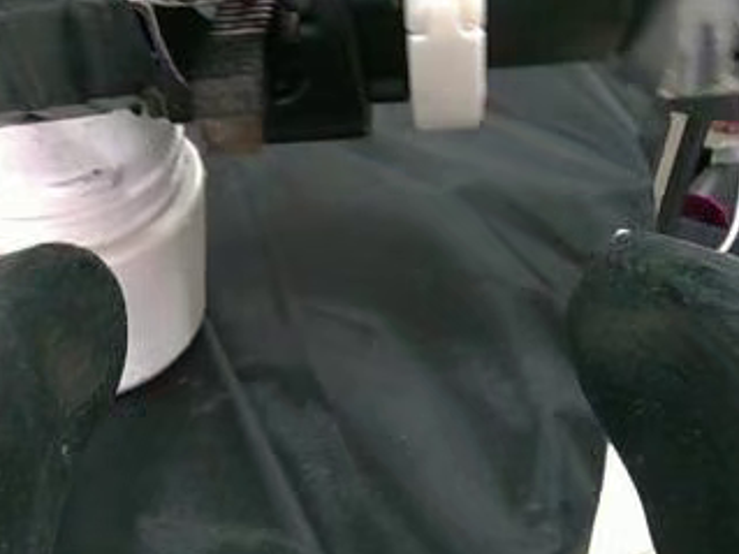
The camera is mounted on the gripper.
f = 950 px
Input: Point x=255, y=508 or point x=536, y=355: which one is nearer the camera?
Output: point x=255, y=508
Input: Point x=367, y=318 or point x=225, y=448: which one is nearer the camera?
Output: point x=225, y=448
Input: Point x=188, y=429 or point x=457, y=263: which one is nearer the camera?
Output: point x=188, y=429
Input: What's the camera's distance to point x=543, y=548, in cm?
Output: Roughly 15.2 cm.
Input: how far apart point x=536, y=355 and point x=367, y=318
Use cm.
Output: Roughly 3.2 cm in a straight line.
Input: How distant is point x=225, y=448 from point x=255, y=508, in cm?
Output: approx 1.3 cm
